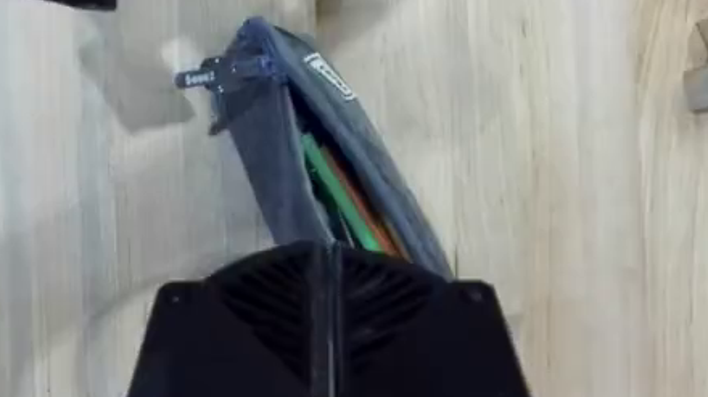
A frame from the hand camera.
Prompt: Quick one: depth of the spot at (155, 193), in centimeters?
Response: roughly 38.3 cm

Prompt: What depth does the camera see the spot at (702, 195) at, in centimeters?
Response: roughly 43.7 cm

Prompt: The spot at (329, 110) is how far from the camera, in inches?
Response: roughly 12.7 in

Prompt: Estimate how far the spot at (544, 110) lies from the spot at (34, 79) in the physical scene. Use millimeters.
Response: roughly 345 mm

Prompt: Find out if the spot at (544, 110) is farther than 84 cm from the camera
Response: no

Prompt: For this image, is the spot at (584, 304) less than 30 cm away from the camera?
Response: no

